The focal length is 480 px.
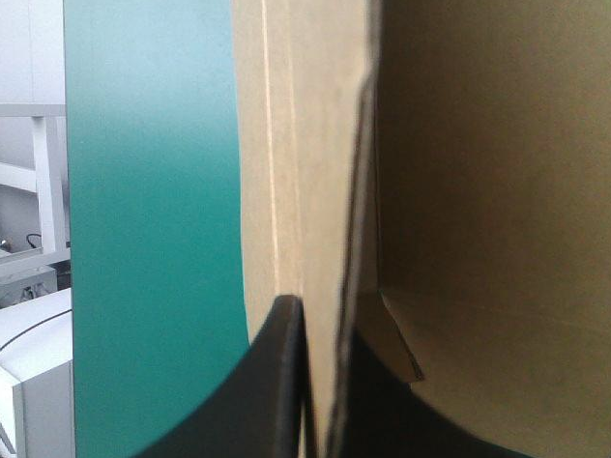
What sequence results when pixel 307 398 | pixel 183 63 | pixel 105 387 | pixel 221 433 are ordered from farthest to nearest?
pixel 105 387 → pixel 183 63 → pixel 307 398 → pixel 221 433

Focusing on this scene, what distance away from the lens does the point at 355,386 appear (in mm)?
78

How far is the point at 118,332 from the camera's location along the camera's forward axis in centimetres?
52.9

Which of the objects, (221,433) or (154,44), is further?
(154,44)

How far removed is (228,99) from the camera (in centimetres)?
38.6

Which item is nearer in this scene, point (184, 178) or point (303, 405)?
point (303, 405)

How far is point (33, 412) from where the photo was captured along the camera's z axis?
184.0cm

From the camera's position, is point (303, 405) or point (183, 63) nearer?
point (303, 405)

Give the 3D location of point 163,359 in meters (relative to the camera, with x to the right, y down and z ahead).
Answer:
(-0.143, 0.132, 0.494)

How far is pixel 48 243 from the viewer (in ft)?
10.30

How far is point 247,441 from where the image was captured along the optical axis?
2.49 inches

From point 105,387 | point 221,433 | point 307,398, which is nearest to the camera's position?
point 221,433

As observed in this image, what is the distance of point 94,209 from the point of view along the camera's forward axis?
1.686 ft

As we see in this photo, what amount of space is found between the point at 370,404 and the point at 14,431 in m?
2.14

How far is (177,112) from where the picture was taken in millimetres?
419

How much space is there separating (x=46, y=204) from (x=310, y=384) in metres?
3.42

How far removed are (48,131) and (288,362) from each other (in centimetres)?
336.7

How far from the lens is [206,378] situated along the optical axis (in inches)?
18.25

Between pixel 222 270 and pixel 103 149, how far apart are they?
0.18 metres

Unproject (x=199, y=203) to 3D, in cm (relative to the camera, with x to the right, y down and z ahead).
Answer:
(-9.5, -2.3, 42.8)

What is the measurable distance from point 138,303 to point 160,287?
0.140ft

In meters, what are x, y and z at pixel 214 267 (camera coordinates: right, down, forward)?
(-0.082, 0.034, 0.433)
